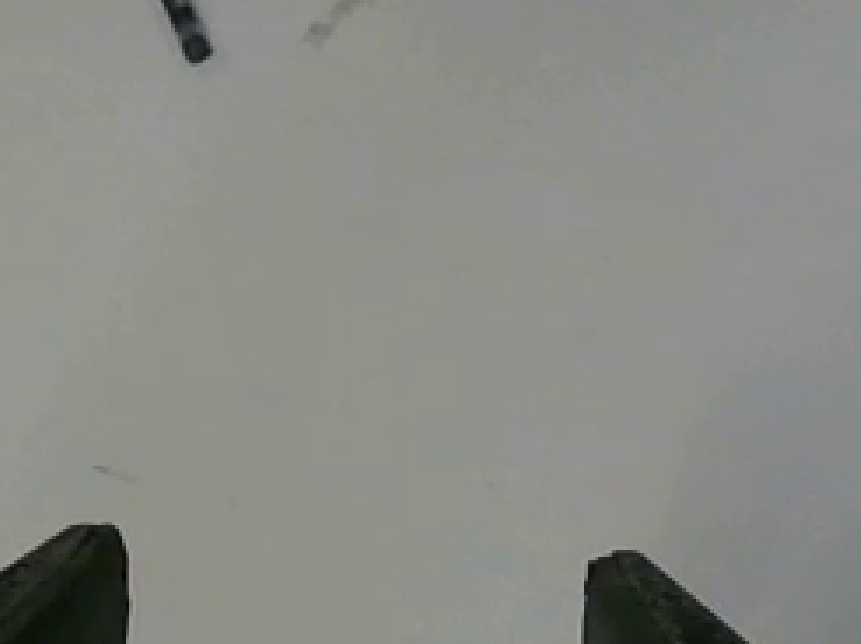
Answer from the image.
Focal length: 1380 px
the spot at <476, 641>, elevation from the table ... 0.0 cm
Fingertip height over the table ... 24.1 cm
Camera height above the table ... 38.1 cm
